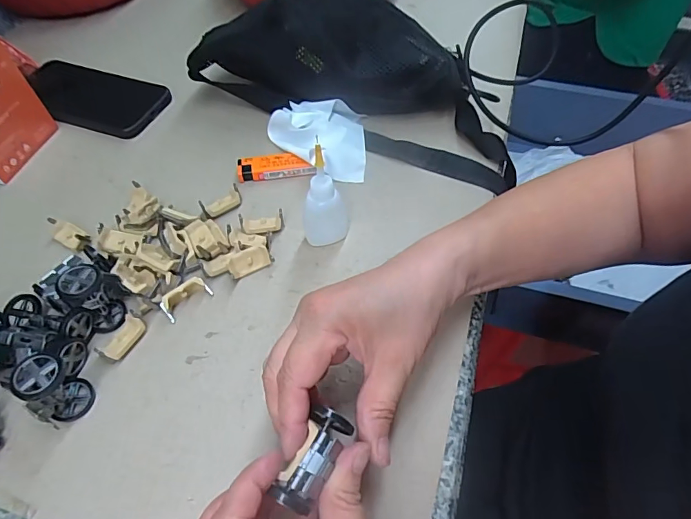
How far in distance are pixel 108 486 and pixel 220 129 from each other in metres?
0.330

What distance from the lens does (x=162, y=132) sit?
1.502 feet

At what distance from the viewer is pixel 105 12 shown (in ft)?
2.023

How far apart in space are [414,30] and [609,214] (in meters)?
0.254

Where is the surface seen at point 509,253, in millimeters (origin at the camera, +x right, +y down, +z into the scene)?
(104, -4, 280)

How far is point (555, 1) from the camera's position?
0.780m

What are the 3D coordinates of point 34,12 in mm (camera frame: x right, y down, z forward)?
(-413, -328, 590)

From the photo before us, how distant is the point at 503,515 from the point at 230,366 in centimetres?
24.8

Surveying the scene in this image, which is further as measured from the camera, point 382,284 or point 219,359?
point 219,359

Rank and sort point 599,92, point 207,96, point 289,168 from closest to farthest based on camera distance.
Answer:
1. point 289,168
2. point 207,96
3. point 599,92

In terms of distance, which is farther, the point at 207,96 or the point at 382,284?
the point at 207,96

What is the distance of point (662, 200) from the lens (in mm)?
279

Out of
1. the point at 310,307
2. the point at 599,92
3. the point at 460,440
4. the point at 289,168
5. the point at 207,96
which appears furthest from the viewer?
the point at 599,92

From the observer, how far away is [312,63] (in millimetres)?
411

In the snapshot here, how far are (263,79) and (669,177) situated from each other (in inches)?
14.10

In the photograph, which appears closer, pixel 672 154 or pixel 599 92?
pixel 672 154

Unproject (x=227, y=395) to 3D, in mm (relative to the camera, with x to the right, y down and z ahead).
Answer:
(-78, 90, 292)

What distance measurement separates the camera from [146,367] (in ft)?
0.992

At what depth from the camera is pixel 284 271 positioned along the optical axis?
1.143ft

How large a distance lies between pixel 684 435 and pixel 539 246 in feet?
0.436

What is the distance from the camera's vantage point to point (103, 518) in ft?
0.828

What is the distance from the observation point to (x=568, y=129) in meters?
0.746

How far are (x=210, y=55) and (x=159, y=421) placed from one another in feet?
1.121
